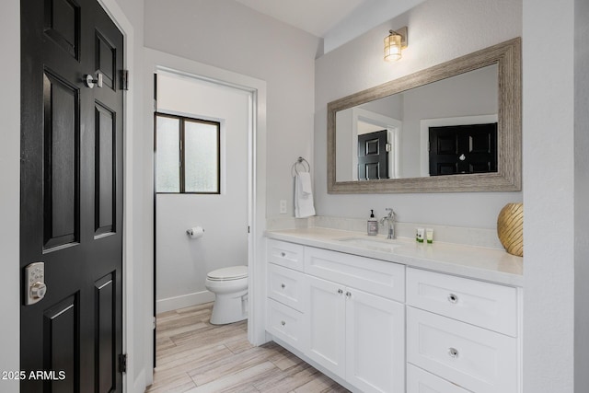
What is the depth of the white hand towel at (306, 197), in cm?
255.3
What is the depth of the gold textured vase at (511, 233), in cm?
143.1
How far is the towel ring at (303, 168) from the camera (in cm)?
262.1
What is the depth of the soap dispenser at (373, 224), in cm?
217.2
